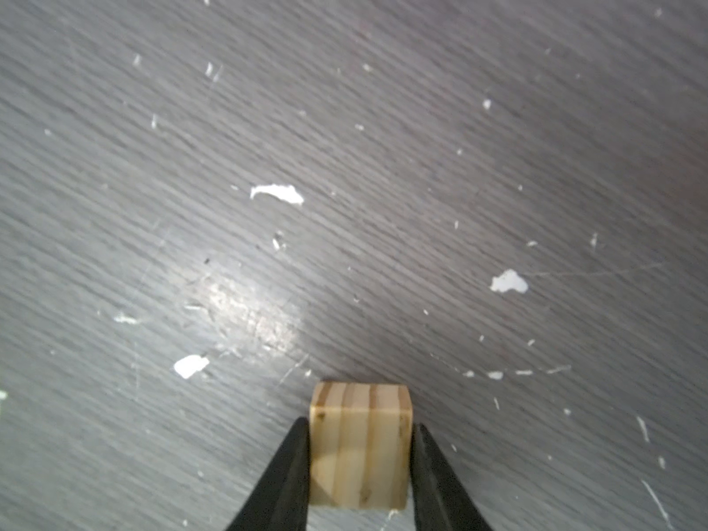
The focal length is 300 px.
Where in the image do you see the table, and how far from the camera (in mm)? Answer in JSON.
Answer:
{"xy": [416, 183], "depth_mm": 85}

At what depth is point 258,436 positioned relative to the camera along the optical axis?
0.100m

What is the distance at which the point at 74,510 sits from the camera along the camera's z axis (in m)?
0.110

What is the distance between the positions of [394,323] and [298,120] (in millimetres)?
62

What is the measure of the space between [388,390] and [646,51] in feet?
0.369

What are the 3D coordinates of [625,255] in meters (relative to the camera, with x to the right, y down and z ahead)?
(0.079, -0.003, 0.083)

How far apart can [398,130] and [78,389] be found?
13.0 cm

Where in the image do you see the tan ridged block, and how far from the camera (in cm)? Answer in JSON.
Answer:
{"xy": [360, 452], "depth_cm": 8.1}

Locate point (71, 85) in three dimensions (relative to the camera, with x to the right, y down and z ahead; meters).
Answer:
(-0.081, -0.049, 0.089)

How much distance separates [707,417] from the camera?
87 millimetres

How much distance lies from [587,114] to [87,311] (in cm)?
16.0

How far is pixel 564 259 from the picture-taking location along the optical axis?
8.5cm

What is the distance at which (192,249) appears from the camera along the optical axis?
0.306 ft

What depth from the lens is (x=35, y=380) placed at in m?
0.104

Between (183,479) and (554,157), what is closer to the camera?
(554,157)

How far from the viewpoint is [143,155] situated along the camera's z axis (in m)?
0.090

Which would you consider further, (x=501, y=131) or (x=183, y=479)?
(x=183, y=479)

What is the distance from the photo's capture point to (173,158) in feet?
0.294
